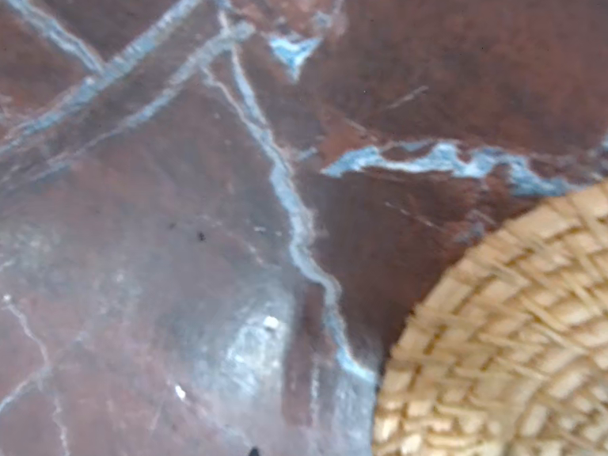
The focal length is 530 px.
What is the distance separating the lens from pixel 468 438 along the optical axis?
98mm

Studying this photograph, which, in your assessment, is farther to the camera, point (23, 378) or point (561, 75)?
point (23, 378)

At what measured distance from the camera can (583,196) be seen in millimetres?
81

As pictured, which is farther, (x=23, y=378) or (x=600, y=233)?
(x=23, y=378)

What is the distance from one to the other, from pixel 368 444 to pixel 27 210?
0.079 m

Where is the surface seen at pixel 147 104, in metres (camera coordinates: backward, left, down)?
(-0.098, 0.027, -0.021)

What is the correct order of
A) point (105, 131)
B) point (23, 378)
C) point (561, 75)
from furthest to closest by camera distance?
1. point (23, 378)
2. point (105, 131)
3. point (561, 75)

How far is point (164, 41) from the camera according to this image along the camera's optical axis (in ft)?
0.306

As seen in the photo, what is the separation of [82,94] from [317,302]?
5.4 cm

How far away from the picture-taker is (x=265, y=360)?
0.358 ft

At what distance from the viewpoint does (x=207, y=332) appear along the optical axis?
0.110m

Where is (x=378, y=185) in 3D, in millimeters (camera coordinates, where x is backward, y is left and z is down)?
(-92, -14, -7)

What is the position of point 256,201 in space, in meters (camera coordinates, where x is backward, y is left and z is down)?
(-0.099, 0.008, -0.005)

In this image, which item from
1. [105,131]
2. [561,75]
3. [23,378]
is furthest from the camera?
[23,378]

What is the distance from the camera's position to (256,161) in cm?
9.6

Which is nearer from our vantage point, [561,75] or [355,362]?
[561,75]

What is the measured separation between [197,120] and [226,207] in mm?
15

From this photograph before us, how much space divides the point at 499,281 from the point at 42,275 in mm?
88

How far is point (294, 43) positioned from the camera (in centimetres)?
8.8

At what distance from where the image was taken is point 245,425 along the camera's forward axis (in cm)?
11.5

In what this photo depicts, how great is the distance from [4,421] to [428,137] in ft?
0.354

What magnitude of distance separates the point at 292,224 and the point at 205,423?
1.82 inches

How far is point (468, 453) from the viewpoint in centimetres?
9.9
